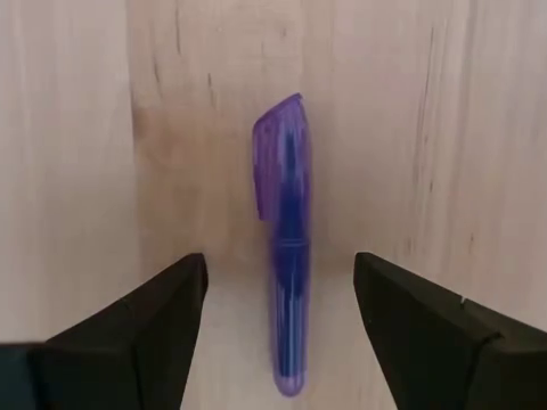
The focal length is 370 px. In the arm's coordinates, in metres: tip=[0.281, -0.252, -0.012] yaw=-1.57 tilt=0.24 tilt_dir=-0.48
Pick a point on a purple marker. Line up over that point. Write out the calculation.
Purple marker: at (286, 246)
Where the gripper would land: (282, 272)
Gap right in the picture: about -0.001 m
Gap up in the picture: about 0.011 m
Picture right, in the arm's axes = (cos(yaw), sin(yaw)) = (cos(-1.57), sin(-1.57)) = (0.001, -1.000)
Picture up, in the arm's axes = (-sin(yaw), cos(yaw)) = (1.000, 0.001)
Move = gap right * picture right + gap up * picture up = -0.001 * (0.001, -1.000) + 0.011 * (1.000, 0.001) = (0.011, 0.001) m
Goal = tip + move = (0.281, -0.252) + (0.011, 0.001) = (0.292, -0.251) m
Length of the move = sqrt(0.011^2 + 0.001^2) = 0.011 m
Already lined up (within 0.02 m)? 0.011 < 0.02, so yes
